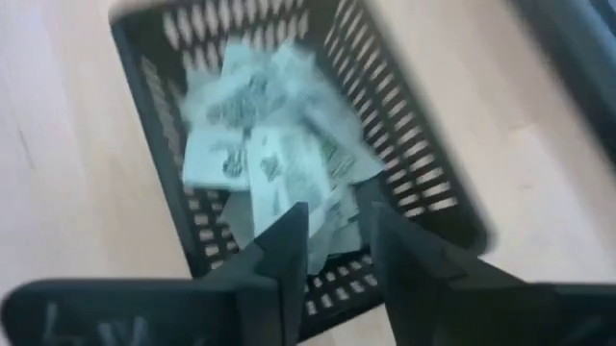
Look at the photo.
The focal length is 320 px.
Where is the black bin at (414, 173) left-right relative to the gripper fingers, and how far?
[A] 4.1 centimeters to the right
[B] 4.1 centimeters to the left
[A] 4.1 centimeters to the right
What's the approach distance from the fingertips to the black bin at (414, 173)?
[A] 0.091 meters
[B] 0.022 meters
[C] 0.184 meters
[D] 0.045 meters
[D] 0.045 meters
